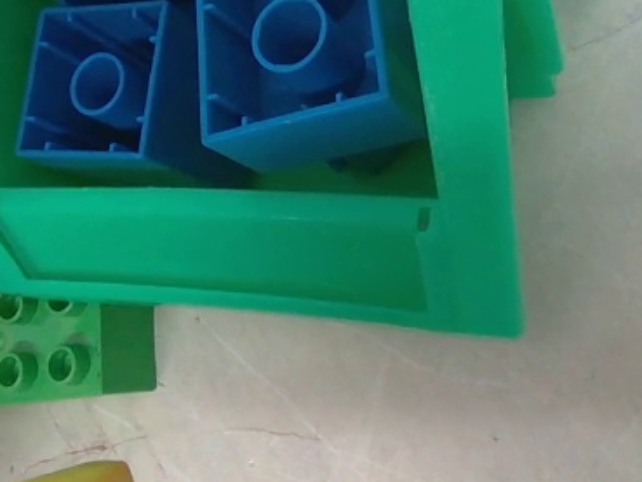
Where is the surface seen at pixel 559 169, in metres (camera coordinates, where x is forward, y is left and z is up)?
(0.142, -0.051, 0.015)

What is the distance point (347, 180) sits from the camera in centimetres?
14.7

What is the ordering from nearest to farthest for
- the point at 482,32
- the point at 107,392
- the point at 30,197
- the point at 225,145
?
the point at 482,32
the point at 225,145
the point at 30,197
the point at 107,392

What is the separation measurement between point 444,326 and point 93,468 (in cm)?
5.8

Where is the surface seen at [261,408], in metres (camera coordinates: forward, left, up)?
(0.164, 0.014, -0.040)

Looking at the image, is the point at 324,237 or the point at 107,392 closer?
the point at 324,237

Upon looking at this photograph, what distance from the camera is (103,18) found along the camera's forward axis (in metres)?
0.142

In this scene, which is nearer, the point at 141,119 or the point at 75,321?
the point at 141,119

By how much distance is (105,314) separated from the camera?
0.167 meters

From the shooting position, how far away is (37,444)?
19.2 centimetres

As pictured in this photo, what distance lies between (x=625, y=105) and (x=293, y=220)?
76 millimetres

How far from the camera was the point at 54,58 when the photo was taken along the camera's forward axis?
0.150 meters

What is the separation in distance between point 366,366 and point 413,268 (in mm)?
49

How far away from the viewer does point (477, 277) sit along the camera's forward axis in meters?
0.104

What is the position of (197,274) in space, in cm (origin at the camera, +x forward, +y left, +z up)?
(13.3, 2.3, -0.6)

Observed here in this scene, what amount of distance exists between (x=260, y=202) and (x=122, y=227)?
30mm

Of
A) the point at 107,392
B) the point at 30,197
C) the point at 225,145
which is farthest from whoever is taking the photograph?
the point at 107,392

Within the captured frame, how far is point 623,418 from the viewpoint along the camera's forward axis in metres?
0.129

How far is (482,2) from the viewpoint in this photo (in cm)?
7.6

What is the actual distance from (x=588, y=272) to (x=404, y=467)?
2.26 inches

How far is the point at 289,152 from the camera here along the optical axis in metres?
0.116

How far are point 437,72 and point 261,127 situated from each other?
0.033m
